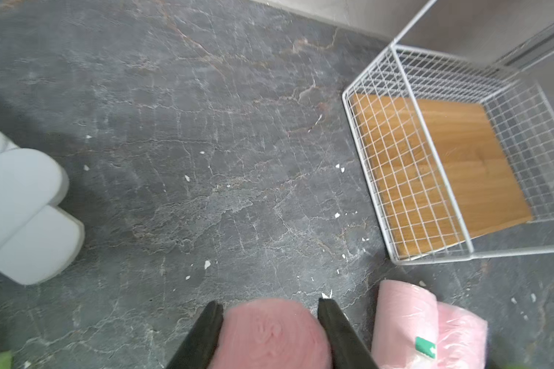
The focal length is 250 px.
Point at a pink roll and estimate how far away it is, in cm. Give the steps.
Pixel: (271, 361)
Opposite edges: (214, 353), (330, 353)
Span in the image = 330 − 214 = 116 px
Actual span ≈ 3.5 cm
Distance = focal length × actual span ÷ span in the image = 250 × 3.5 ÷ 116 = 7.5 cm
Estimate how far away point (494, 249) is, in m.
0.336
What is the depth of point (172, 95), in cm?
22.8
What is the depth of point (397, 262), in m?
0.253
